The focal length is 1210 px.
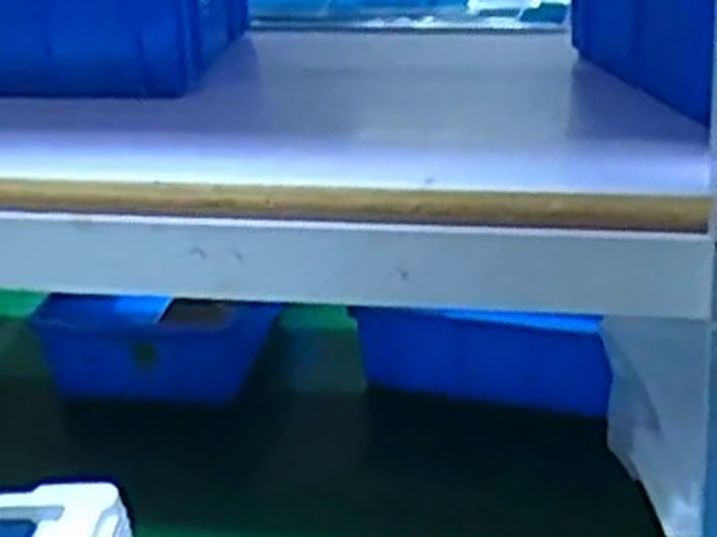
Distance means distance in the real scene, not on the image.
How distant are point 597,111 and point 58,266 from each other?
0.27 meters

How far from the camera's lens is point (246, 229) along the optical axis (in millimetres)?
521

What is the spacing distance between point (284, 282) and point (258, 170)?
15.2 centimetres

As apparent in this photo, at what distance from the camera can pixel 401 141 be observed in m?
0.66

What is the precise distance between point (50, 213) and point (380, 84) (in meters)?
0.21

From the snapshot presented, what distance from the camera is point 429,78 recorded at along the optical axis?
676 millimetres

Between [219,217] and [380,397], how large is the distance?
28.7cm

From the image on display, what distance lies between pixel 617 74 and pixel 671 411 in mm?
171

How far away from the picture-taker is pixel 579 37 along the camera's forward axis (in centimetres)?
62.7

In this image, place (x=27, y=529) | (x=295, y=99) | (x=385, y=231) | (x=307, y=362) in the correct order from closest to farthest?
(x=385, y=231) < (x=27, y=529) < (x=295, y=99) < (x=307, y=362)

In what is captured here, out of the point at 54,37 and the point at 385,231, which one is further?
the point at 54,37

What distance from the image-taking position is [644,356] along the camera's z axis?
63.1 centimetres

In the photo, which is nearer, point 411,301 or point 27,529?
point 411,301

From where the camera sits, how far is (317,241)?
51.4 centimetres

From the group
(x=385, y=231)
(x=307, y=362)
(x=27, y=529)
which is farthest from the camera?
(x=307, y=362)

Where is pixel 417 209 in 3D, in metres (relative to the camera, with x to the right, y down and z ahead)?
(0.025, -0.025, 0.503)

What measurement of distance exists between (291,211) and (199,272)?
0.05m

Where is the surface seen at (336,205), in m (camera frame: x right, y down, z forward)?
(-0.009, -0.026, 0.509)

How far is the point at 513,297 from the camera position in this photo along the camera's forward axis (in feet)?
1.66

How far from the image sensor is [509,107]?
63.8 centimetres

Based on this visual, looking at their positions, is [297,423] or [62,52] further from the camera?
[297,423]

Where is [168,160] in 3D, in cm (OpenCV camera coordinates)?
(-10.3, -5.9, 66.7)

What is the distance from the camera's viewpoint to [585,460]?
74.0 centimetres
